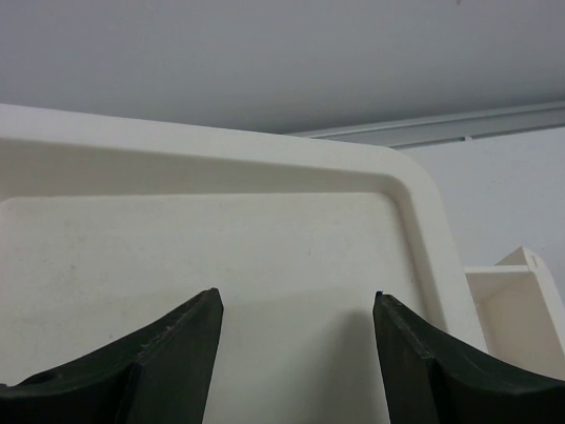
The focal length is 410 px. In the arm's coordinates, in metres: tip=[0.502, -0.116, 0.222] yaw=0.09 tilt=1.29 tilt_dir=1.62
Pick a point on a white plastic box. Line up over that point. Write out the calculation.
White plastic box: at (183, 242)
Spot straight below the gripper: (291, 314)
Gap right in the picture ≈ -0.045 m
Gap up in the picture ≈ 0.028 m
Picture right, in the arm's axes = (cos(yaw), sin(yaw)) = (cos(0.09), sin(0.09)) = (0.996, 0.090)
Picture up, in the arm's axes = (-sin(yaw), cos(yaw)) = (-0.090, 0.996)
Move = gap right · picture right + gap up · picture up = -0.045 · (0.996, 0.090) + 0.028 · (-0.090, 0.996) = (-0.047, 0.024) m
Target = tip + move = (0.502, -0.116) + (-0.047, 0.024) = (0.455, -0.092) m
Length of the move = √((-0.047)² + 0.024²) = 0.053 m
Already lined up (within 0.02 m)? 0.053 ≥ 0.02, so no
